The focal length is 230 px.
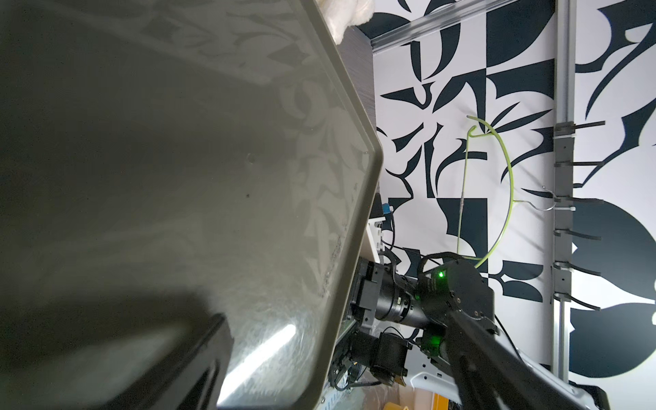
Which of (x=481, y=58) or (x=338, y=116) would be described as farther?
(x=481, y=58)

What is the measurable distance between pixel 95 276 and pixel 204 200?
37mm

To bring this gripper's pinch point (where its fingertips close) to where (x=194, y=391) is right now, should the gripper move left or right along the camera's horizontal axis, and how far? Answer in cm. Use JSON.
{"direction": "left", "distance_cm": 4.8}

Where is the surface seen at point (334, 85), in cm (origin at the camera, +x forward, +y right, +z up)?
(15.5, 0.1, 7.1)

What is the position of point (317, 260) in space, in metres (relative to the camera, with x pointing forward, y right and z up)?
(0.143, -0.010, -0.036)

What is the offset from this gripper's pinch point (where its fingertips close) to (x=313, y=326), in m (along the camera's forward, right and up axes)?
(0.049, -0.012, -0.025)

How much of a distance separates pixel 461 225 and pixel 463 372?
694 millimetres

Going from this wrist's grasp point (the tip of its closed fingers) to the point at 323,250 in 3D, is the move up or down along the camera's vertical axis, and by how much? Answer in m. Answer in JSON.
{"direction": "up", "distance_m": 0.019}

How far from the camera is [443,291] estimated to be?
23.4 centimetres

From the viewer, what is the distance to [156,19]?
0.076 metres

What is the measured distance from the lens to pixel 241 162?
3.99 inches

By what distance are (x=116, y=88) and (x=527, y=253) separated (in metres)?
0.815

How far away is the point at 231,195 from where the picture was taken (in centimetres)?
9.9

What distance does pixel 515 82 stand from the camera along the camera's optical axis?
0.578 m

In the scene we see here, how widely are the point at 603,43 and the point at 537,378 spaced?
76.1 centimetres

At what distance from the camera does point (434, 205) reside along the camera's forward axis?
0.726m

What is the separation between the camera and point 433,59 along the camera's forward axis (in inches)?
26.53

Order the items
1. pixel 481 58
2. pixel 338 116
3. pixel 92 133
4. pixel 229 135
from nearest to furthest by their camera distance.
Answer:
pixel 92 133 < pixel 229 135 < pixel 338 116 < pixel 481 58

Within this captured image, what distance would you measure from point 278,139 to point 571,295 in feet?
2.593

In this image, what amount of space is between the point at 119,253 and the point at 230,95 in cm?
6.7

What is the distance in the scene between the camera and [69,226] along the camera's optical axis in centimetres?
6.3

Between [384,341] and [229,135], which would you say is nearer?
[229,135]

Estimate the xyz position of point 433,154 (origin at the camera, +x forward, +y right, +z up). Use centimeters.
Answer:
(70.7, 30.8, 12.5)

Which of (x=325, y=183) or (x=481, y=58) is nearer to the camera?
(x=325, y=183)

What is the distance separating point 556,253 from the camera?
1.842 ft

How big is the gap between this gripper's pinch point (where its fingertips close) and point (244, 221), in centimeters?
5.8

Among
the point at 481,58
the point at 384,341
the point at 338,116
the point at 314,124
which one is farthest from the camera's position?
the point at 481,58
